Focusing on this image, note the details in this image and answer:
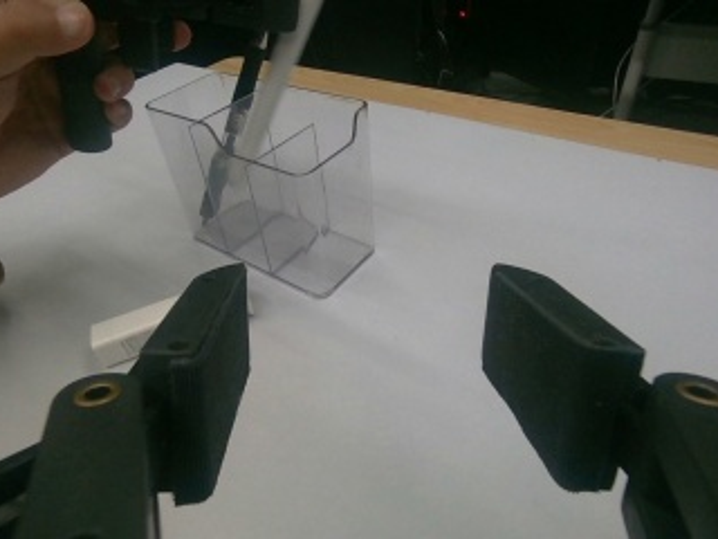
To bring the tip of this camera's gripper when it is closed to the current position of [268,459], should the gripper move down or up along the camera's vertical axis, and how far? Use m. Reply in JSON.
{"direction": "down", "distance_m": 0.080}

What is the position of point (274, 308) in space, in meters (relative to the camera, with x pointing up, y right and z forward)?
(-0.024, -0.052, 0.293)

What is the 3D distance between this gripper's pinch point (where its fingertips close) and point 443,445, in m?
0.136

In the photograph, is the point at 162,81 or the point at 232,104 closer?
the point at 232,104

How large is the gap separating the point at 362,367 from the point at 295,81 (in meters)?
0.477

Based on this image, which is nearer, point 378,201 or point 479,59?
point 378,201

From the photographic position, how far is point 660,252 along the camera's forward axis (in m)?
0.313

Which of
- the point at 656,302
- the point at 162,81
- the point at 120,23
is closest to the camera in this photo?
the point at 120,23

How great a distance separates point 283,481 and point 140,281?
17.9 cm

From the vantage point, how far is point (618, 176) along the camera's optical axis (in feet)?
1.247

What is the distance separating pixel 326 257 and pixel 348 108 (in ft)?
0.276

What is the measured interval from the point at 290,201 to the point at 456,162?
7.98 inches

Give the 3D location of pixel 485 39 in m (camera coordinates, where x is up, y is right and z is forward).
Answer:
(0.970, 0.528, 2.102)

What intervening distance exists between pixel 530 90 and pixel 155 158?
6.375ft

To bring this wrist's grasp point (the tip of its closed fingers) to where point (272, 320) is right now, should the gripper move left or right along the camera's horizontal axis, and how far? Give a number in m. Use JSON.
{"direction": "left", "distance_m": 0.050}

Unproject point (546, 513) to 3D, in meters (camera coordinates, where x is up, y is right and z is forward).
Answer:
(-0.096, 0.073, 0.198)

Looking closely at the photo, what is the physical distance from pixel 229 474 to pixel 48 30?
0.208 meters

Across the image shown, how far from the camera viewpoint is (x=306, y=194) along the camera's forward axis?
24.9cm

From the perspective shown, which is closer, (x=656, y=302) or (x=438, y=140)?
(x=656, y=302)

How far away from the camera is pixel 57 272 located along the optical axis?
330 millimetres

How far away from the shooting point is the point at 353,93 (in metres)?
0.578

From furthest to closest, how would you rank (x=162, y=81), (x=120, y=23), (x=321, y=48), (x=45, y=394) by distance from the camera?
(x=321, y=48) > (x=162, y=81) > (x=45, y=394) > (x=120, y=23)

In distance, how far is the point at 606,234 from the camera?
0.329 metres

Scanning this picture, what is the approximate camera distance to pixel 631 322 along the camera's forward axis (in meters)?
0.271

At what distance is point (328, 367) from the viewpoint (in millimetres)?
258

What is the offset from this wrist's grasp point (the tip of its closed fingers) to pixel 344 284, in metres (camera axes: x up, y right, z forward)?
(-0.003, -0.009, 0.195)

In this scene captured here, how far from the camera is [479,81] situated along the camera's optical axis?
88.92 inches
